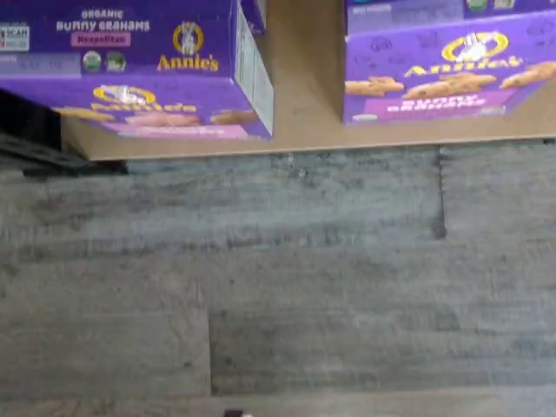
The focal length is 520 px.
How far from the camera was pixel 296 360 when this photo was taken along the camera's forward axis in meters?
0.521

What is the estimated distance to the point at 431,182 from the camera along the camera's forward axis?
1.703 ft

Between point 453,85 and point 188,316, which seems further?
point 188,316

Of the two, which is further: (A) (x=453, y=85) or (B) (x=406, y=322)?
(B) (x=406, y=322)

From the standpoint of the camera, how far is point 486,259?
509mm

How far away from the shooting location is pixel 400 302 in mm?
514

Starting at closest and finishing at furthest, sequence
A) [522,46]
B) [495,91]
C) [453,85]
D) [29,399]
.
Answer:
[522,46] → [453,85] → [495,91] → [29,399]

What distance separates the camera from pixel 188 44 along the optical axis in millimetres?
267

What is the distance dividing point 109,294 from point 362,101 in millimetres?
333

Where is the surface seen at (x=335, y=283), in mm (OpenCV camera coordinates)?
(50, 66, 522)

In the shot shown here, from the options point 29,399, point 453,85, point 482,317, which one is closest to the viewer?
point 453,85

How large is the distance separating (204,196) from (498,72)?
311mm

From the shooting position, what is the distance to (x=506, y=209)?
510mm

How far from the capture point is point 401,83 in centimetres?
34.0

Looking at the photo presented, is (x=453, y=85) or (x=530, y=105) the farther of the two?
(x=530, y=105)

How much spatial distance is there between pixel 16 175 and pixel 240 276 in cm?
26.6

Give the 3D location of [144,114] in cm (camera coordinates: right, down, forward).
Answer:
(-9.3, -6.9, 34.8)

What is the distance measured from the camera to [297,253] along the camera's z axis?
52.8cm

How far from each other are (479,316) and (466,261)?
5.3 centimetres

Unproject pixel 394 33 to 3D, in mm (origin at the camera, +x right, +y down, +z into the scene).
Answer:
(55, -92, 263)

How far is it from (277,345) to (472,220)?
0.228 meters

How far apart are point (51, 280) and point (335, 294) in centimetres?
29.7

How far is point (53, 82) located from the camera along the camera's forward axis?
0.917 feet
